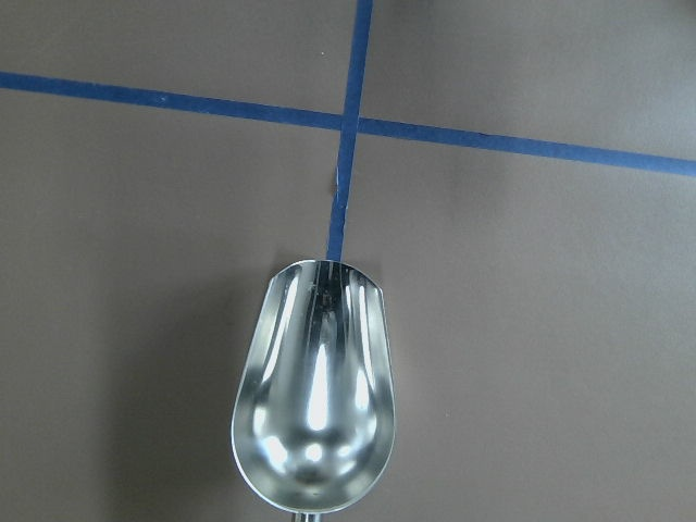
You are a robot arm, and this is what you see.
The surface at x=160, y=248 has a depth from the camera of 13 inches.
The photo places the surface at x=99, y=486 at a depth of 13 inches.
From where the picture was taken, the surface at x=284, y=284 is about 13 inches away.
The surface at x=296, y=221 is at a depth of 13 inches.
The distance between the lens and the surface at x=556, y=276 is 13 inches.
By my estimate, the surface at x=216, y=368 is 13 inches from the camera.
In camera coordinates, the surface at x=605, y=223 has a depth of 13 inches.
